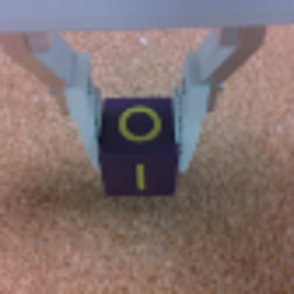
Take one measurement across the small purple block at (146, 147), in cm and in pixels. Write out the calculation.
Actual size ≈ 3.2 cm
Edge pixels: (103, 147), (176, 147)
Size in the image = 176 - 103 = 73 px
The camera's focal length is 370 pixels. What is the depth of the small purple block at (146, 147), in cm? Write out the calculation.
Depth = focal length · actual size / size in the image = 370 · 3.2 / 73 = 16.2 cm
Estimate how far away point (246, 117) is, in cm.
24.9
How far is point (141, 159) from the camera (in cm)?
16.0
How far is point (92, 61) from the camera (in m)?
0.284
